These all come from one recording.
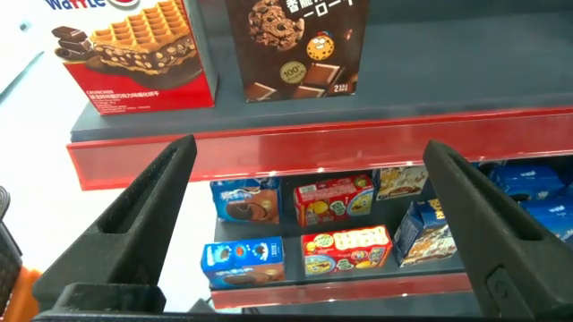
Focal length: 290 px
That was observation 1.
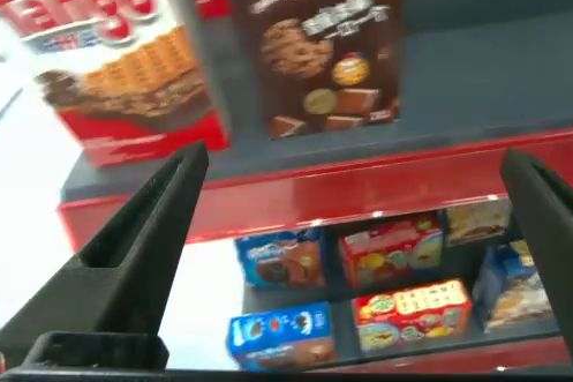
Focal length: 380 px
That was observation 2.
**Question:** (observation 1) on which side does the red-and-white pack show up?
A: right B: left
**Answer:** B

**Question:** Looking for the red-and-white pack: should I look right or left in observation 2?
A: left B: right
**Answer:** A

